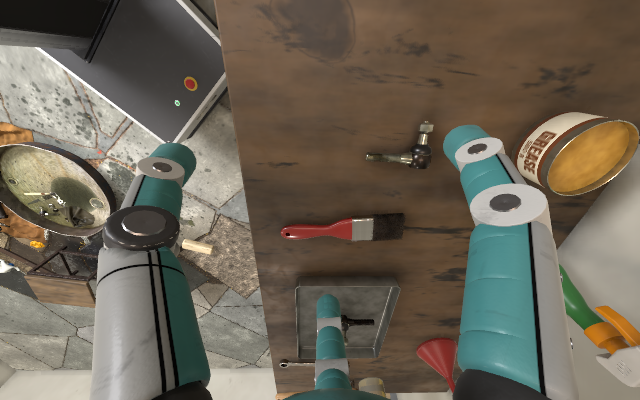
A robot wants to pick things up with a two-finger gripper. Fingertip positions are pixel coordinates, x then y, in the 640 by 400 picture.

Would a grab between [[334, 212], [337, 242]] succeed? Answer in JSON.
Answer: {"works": true}

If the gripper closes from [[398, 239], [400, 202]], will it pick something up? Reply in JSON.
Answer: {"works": false, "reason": "off_balance"}

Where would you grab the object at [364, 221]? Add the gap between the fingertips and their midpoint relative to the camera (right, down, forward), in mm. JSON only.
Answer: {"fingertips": [[341, 212], [341, 240]], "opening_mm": 65, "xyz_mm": [40, 50, 411]}

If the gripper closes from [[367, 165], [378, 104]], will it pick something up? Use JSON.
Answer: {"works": false, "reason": "off_balance"}

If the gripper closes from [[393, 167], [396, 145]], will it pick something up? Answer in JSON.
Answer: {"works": true}

